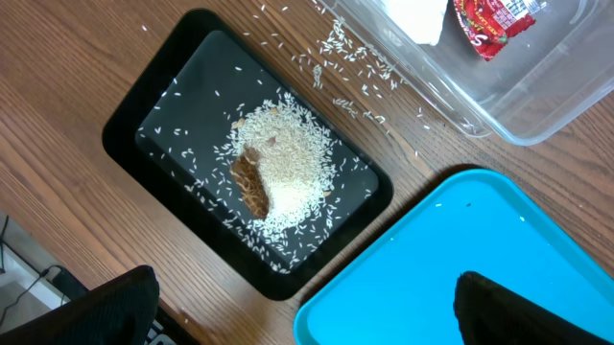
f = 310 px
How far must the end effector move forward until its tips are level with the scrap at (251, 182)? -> 22.3cm
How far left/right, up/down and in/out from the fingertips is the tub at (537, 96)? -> right 20.2cm; up 1.4cm; forward 20.3cm
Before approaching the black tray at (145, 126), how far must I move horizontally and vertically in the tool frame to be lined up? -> left 18.6cm; down 3.5cm
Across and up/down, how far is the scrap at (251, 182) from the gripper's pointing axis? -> left 6.0cm; down 8.3cm
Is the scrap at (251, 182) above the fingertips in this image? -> yes
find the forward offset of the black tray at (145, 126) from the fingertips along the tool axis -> 27.1cm
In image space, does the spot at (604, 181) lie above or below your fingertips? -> above
